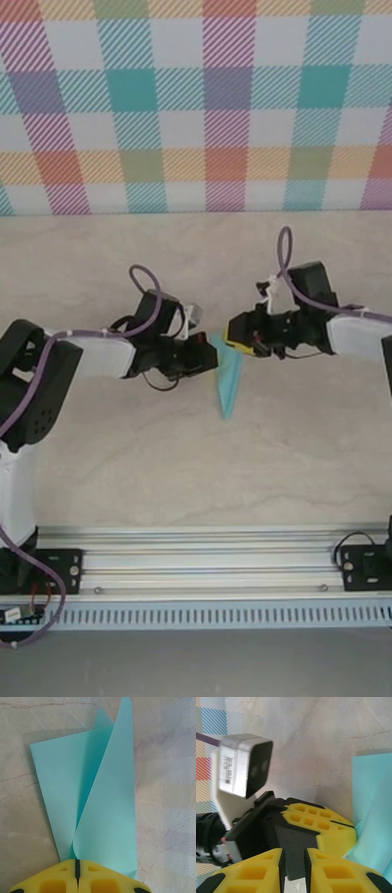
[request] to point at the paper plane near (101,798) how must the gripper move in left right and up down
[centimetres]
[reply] Right 1.4 centimetres; up 2.9 centimetres
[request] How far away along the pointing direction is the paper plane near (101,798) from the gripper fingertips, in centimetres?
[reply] ~2.8 centimetres
